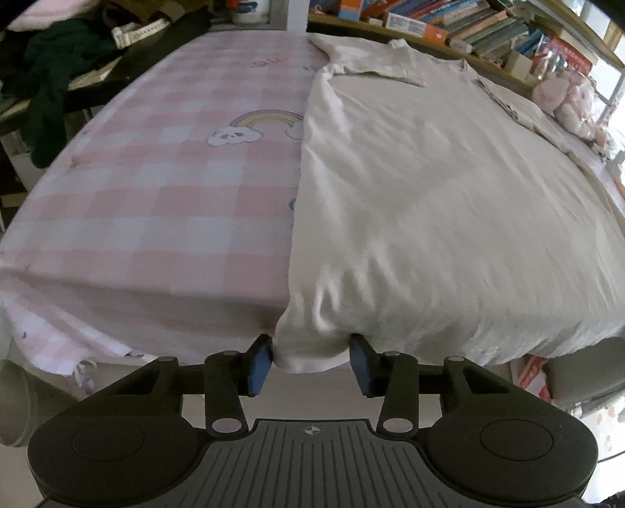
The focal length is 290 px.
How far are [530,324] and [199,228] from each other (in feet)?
0.653

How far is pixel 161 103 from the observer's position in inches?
8.69

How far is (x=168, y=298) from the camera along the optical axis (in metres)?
0.125

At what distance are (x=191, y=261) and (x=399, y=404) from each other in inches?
4.40

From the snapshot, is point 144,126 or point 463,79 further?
point 463,79

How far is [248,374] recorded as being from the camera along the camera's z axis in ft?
0.300

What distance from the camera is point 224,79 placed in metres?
0.259

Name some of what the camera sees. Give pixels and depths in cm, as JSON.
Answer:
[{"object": "pink checked tablecloth", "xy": [156, 203], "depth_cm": 15.1}, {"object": "shared shirt", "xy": [430, 195], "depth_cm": 17.7}]

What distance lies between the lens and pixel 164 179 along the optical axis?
0.162 metres

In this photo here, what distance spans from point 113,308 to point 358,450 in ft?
0.475

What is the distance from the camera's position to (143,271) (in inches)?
5.00

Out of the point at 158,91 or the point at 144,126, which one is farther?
the point at 158,91

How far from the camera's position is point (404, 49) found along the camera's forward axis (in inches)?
16.18

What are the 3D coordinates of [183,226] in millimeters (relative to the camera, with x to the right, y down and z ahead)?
(-69, -23, 144)

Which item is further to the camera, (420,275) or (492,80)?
(492,80)

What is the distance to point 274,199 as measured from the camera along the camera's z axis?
16.3 centimetres

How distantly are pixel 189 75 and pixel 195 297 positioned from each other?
294 millimetres

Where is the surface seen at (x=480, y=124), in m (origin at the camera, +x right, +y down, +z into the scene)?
(0.201, -0.175, 0.280)
